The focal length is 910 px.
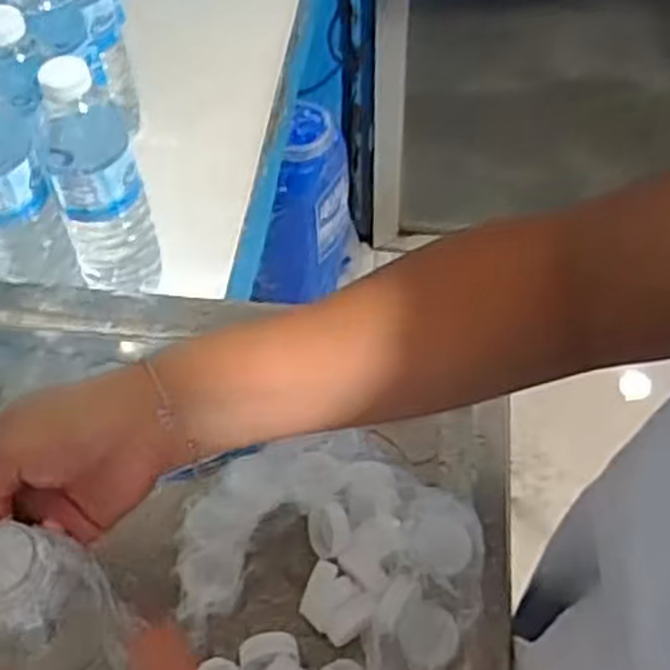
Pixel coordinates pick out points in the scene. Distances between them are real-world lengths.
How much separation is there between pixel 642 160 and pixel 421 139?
0.487 m

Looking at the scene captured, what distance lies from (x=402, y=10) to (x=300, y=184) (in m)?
0.316

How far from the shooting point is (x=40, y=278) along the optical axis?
0.661m

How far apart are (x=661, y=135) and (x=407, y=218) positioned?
64.9cm

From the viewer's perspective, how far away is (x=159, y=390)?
1.394 ft

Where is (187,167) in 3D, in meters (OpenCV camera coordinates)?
(-0.128, -0.146, 0.779)

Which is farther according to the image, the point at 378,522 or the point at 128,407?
the point at 378,522

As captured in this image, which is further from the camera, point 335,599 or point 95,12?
point 95,12

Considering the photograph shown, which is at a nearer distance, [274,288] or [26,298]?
[26,298]

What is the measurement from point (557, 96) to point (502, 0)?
0.318m

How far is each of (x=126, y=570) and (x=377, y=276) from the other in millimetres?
237

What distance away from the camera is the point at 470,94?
2.029 m

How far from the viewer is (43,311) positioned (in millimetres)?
639

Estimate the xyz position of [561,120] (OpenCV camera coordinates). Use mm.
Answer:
(500, -476, 2026)

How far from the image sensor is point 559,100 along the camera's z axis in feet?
6.736

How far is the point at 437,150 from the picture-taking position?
191.8cm

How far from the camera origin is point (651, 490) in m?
0.328

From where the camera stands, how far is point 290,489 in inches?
21.27

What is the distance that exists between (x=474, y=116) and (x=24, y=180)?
5.031 ft

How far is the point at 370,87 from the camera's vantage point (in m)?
1.498

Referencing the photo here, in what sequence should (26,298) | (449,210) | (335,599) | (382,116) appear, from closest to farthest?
(335,599)
(26,298)
(382,116)
(449,210)

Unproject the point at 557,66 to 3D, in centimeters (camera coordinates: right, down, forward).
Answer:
(51.5, -62.5, 211.4)

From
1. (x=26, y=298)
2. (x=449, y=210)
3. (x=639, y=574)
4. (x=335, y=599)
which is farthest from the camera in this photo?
(x=449, y=210)
